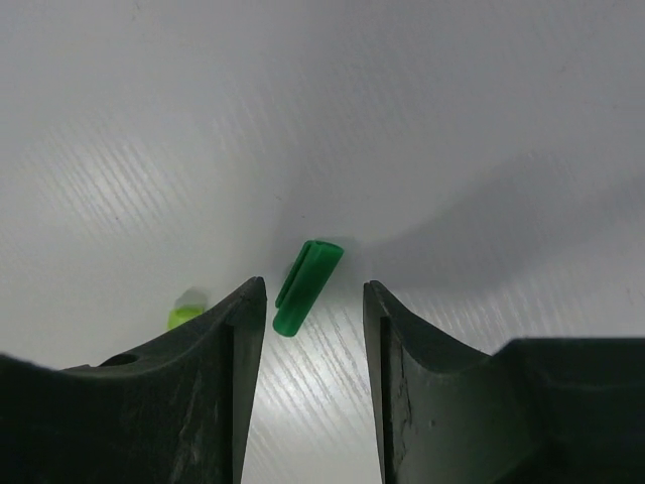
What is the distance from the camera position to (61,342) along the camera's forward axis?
182 mm

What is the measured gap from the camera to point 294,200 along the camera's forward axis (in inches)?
5.90

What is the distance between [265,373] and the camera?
0.171m

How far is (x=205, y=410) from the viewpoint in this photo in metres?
0.077

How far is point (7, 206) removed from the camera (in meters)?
0.167

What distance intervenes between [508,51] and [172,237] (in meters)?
0.140

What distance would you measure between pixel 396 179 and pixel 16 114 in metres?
0.152

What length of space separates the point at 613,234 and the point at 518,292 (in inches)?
1.48

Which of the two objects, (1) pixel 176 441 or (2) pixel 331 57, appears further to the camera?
(2) pixel 331 57

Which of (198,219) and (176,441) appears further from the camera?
(198,219)

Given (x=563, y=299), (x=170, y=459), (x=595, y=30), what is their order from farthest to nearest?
(x=563, y=299)
(x=595, y=30)
(x=170, y=459)

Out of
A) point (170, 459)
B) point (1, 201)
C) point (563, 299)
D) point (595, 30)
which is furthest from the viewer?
point (1, 201)

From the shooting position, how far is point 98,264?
16.9cm

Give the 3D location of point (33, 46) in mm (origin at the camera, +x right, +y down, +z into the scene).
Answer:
(-112, -73, 148)

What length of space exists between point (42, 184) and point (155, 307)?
0.069m

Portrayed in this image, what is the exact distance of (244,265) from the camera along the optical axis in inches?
6.28

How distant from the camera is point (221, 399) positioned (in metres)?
0.088

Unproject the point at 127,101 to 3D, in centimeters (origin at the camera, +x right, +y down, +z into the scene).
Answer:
(-7.7, -5.2, 14.9)

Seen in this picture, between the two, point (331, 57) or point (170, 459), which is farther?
point (331, 57)

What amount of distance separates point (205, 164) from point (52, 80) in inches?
2.66

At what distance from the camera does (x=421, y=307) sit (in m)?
0.154

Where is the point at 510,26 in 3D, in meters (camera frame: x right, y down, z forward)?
(0.058, -0.068, 0.126)
